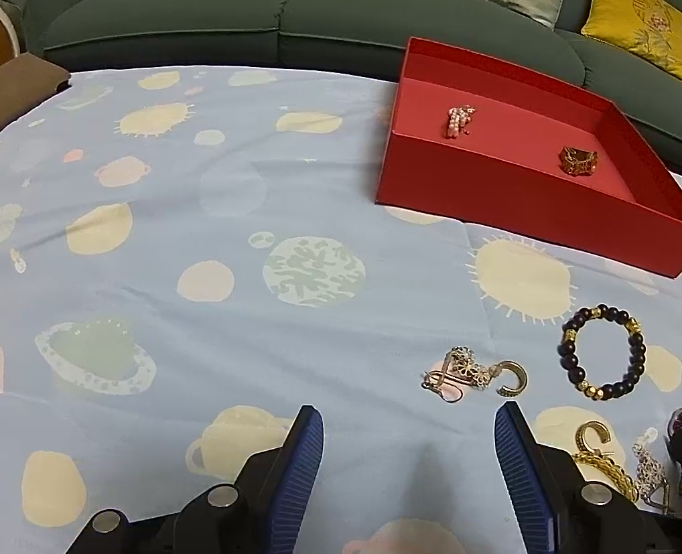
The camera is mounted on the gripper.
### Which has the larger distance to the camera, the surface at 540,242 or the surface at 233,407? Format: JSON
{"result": "surface at 540,242"}

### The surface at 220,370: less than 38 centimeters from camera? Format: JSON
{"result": true}

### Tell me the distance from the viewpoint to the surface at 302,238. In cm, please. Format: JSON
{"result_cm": 22.7}

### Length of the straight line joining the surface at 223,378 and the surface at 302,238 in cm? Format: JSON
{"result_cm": 9.1}

